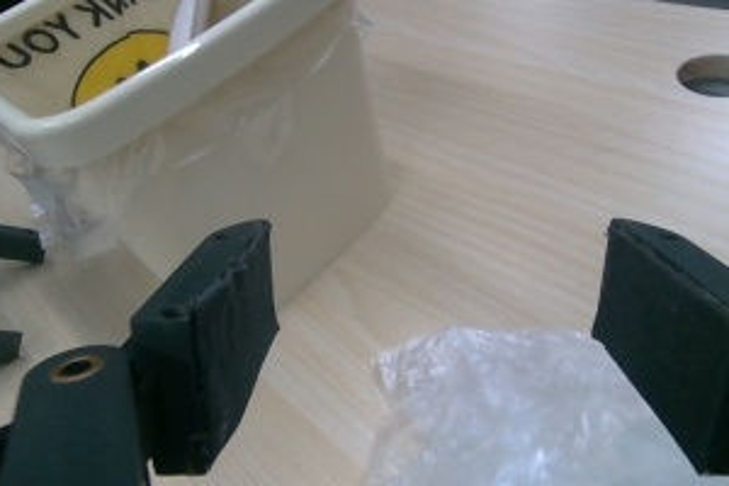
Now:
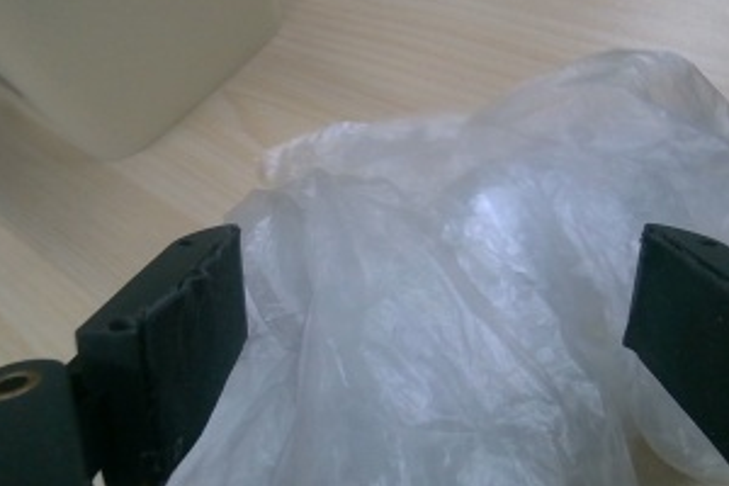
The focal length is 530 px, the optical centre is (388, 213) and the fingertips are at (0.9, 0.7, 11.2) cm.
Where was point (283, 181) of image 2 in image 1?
[401, 391]
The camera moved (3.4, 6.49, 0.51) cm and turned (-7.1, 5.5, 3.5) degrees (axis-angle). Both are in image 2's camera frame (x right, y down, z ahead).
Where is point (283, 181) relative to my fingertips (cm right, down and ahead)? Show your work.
Same point in image 1: (401, 391)
Lens distortion: small
With the camera's turn undone = (401, 391) rotated by (7.1, -5.5, -3.5) degrees = (359, 321)
Disparity in y = 321 − 181 = 140 px
Pixels from centre = 321 − 213 = 108 px
Depth = (focal length × move down − pixels from centre × move ahead) / disparity = (530 × 6.49 − 108 × 0.51) / 140 = (3439.7 − 55.08) / 140 = 3384.62 / 140 = 24.2 cm
Right of the camera = (x − centre x) × depth / focal length = (283 − 388) × 24.2 / 530 = -4.8 cm
Down from the camera = (y − centre y) × depth / focal length = (181 − 213) × 24.2 / 530 = -1.5 cm
Offset = (right, down, depth) − fingertips = (-4.8, -1.5, 24.2) − (0.9, 0.7, 11.2) = (-5.7, -2.2, 13.0) cm
Between the fingers? no
